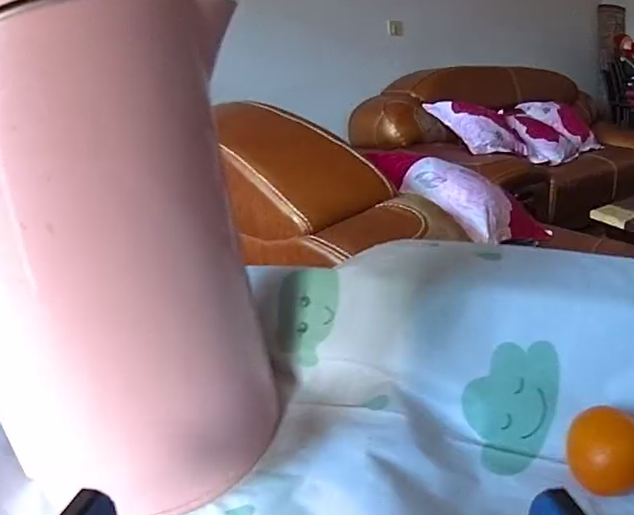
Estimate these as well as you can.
<question>Is the camera closer to point (379, 238) than to the tall pink kettle at (76, 236)? Answer yes or no.</question>
<answer>no</answer>
<question>Is the camera closer to point (548, 45) than to point (383, 322)? Answer yes or no.</question>
<answer>no</answer>
<question>Is the camera closer to point (495, 204) than to point (536, 448)? Answer yes or no.</question>
<answer>no</answer>
